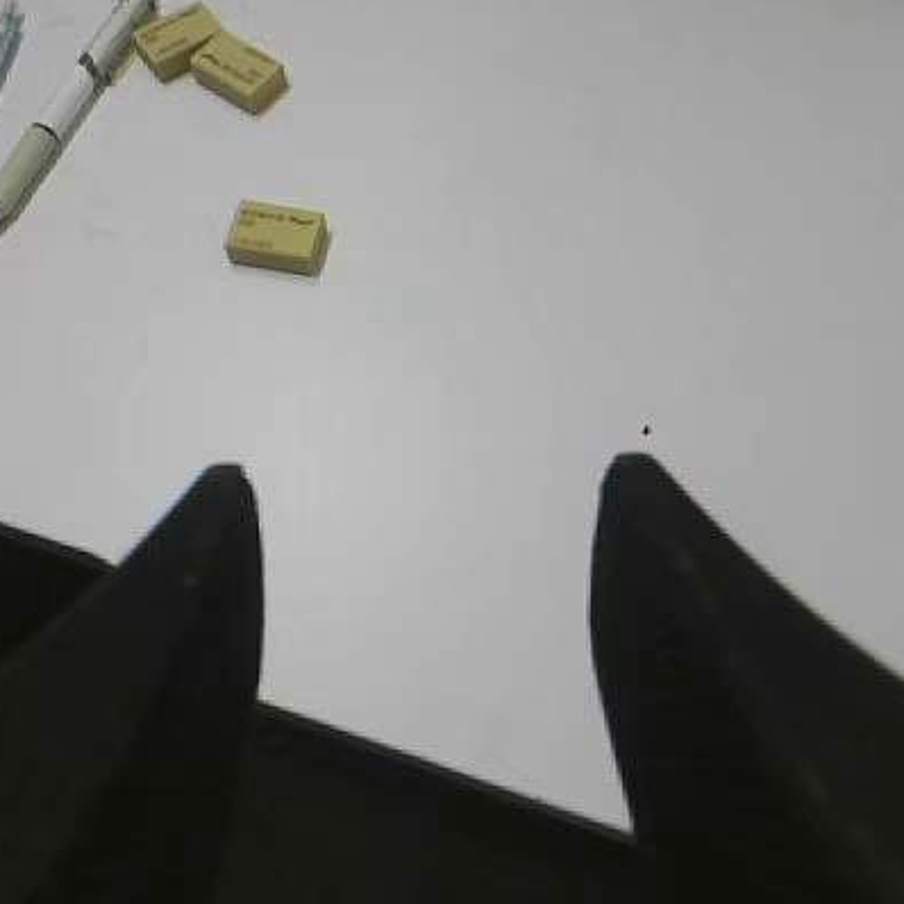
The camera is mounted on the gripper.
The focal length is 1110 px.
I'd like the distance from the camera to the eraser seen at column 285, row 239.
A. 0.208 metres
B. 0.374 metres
B
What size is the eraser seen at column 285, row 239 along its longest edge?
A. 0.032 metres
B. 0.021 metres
A
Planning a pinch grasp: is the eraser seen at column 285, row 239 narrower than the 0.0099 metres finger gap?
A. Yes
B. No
B
